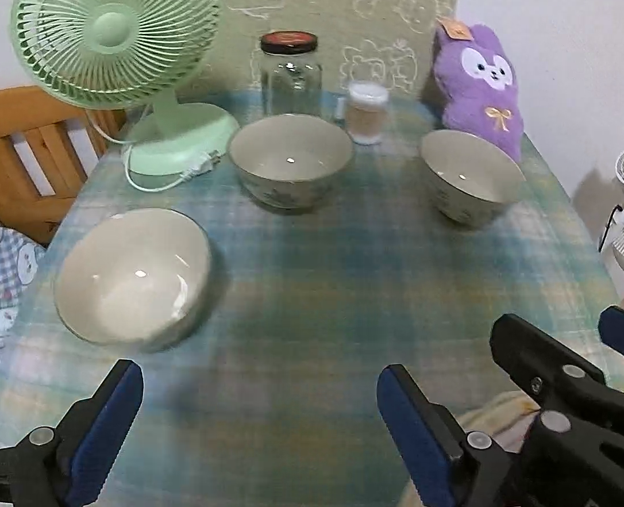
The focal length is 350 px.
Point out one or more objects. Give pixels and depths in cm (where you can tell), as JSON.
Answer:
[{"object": "glass jar", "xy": [291, 73]}, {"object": "green fan", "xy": [116, 12], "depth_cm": 21.9}, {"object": "purple plush", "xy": [481, 89], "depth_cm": 41.3}, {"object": "small cotton-swab container", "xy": [365, 113], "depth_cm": 43.2}]

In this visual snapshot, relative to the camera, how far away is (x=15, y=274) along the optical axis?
57.8 cm

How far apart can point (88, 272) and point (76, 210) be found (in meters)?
0.18

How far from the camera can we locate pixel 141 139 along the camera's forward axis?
0.43 metres

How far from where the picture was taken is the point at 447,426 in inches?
3.16

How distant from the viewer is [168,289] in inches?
10.94

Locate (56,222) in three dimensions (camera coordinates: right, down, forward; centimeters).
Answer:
(-62.9, -8.5, 70.9)

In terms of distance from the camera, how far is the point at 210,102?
523mm

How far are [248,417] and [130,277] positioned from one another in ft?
0.50

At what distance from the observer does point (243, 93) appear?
21.13 inches

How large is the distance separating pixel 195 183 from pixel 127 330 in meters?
0.21

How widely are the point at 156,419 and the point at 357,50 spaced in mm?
550

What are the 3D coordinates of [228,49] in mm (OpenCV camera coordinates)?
(-119, -321, 477)

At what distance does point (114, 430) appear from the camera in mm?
77

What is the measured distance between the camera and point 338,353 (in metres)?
0.28

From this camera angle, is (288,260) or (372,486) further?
(288,260)

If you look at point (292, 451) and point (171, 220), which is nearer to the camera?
point (292, 451)

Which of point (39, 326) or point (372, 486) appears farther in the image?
point (39, 326)
